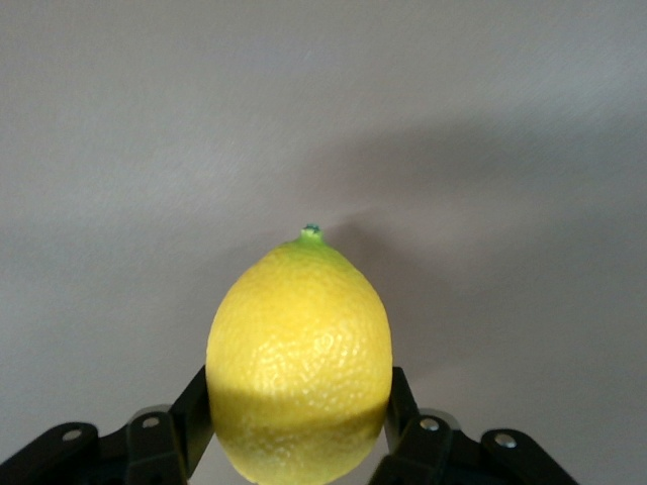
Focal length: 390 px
**Question:** the depth at the spot at pixel 79,27 in metres?
**Answer:** About 0.164 m.

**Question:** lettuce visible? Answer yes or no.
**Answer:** No.

**Question:** Do you see a lemon anywhere? Answer yes or no.
**Answer:** Yes.

